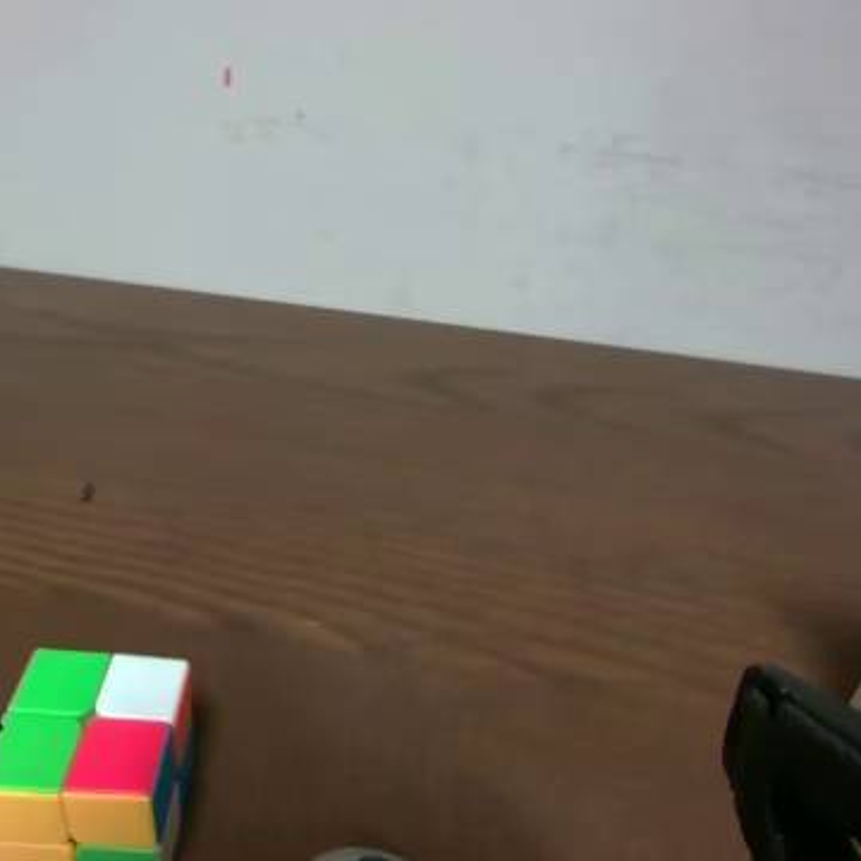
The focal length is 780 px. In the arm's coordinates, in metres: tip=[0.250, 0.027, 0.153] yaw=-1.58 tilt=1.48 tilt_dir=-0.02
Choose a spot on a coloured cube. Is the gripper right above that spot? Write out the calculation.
Coloured cube: pixel (89, 754)
Spot straight below the gripper: below the picture
Offset right in the picture ≈ -0.064 m
Offset up in the picture ≈ 0.074 m
Picture right, in the arm's axes = (cos(yaw), sin(yaw)) = (cos(-1.58), sin(-1.58)) = (-0.009, -1.000)
Picture up, in the arm's axes = (-sin(yaw), cos(yaw)) = (1.000, -0.009)
Move = offset right × picture right + offset up × picture up = -0.064 × (-0.009, -1.000) + 0.074 × (1.000, -0.009) = (0.075, 0.063) m
Target = tip + move = (0.250, 0.027) + (0.075, 0.063) = (0.325, 0.090) m
Distance to move = √(0.075² + 0.063²) = 0.098 m
Lined up (within 0.02 m)? 0.098 ≥ 0.02, so no
